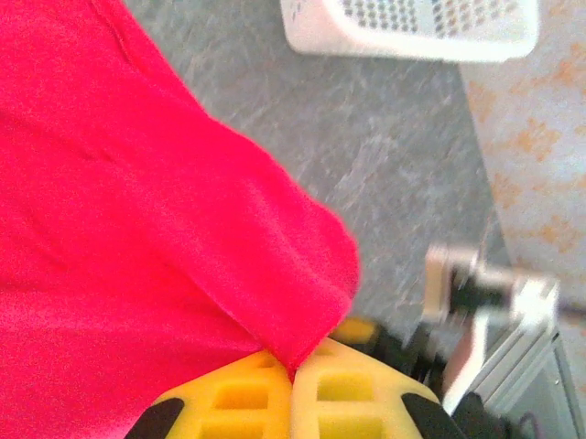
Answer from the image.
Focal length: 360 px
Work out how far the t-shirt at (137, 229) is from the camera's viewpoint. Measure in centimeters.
~21.8cm
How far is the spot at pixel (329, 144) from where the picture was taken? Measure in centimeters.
~35.0cm
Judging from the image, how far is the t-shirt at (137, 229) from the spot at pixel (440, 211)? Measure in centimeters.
~34.9cm
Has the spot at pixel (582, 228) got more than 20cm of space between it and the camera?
yes
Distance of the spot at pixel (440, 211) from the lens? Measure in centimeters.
~43.2cm
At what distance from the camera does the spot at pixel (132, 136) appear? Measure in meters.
~0.227m
